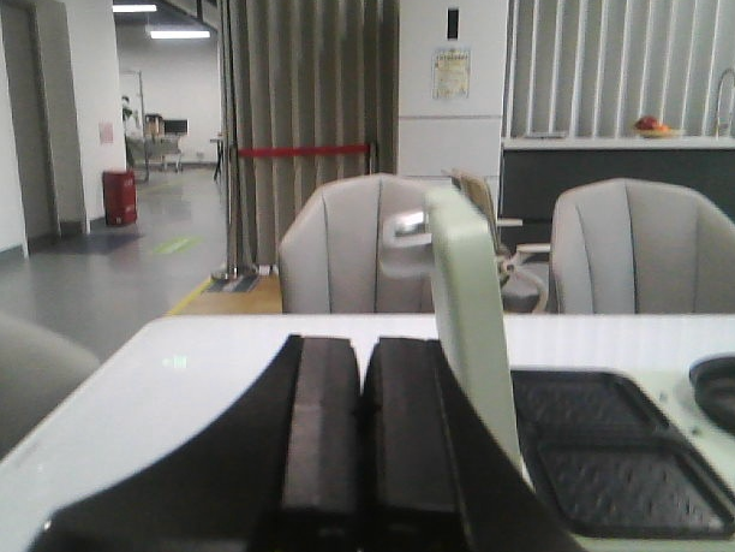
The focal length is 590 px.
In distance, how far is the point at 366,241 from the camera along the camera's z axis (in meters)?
1.497

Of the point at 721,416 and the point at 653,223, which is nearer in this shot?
the point at 721,416

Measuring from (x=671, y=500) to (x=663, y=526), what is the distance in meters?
0.035

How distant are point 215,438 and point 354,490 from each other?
2.0 cm

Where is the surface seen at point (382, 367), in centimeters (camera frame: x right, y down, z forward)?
(0.3, 1.6, 10.3)

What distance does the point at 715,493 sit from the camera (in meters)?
0.407

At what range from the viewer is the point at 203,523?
64 mm

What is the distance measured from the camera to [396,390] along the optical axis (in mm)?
96

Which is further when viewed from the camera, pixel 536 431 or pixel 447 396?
pixel 536 431

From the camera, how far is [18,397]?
2.248ft

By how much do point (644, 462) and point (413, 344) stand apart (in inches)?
16.37

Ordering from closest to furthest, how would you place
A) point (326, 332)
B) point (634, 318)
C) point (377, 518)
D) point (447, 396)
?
point (377, 518) < point (447, 396) < point (326, 332) < point (634, 318)

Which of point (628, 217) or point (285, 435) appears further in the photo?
point (628, 217)

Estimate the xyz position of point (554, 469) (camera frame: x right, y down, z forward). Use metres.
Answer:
(0.137, 0.141, 0.444)

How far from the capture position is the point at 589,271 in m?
1.350

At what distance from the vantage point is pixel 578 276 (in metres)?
1.312

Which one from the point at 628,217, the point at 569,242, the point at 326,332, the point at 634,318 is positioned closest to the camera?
the point at 326,332

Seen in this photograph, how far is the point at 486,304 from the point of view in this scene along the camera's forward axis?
333mm

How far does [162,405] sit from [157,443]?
0.079m

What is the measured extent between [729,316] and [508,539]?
1.032 metres

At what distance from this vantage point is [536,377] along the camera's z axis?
0.599 meters

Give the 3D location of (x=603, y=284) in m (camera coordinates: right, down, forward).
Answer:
(0.541, 0.018, 1.363)

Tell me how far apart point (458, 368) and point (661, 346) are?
0.589 metres
